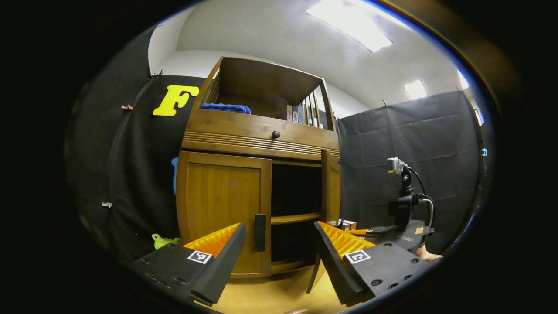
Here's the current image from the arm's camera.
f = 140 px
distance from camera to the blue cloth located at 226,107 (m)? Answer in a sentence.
The blue cloth located at 226,107 sits 0.449 metres from the camera.
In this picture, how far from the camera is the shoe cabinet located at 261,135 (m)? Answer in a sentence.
The depth at the shoe cabinet located at 261,135 is 0.428 metres.
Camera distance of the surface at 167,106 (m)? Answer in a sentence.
The camera sees the surface at 167,106 at a depth of 0.681 metres.
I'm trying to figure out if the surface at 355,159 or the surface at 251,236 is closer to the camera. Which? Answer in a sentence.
Between the surface at 355,159 and the surface at 251,236, the lens is nearest to the surface at 251,236.
